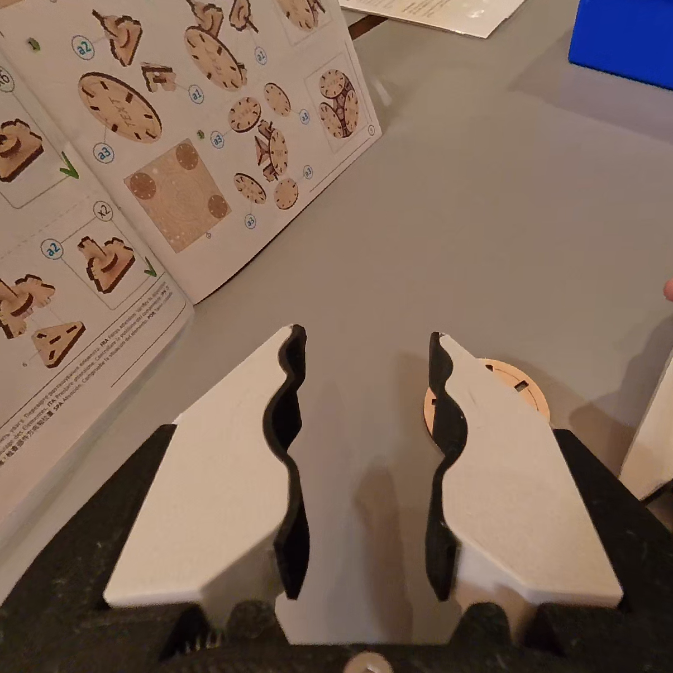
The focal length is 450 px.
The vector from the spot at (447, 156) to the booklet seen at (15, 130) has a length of 0.228 m.
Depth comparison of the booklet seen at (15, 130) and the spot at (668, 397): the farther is the booklet seen at (15, 130).
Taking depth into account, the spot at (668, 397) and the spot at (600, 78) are 0.312 m apart.
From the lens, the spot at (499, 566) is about 0.061 m away.
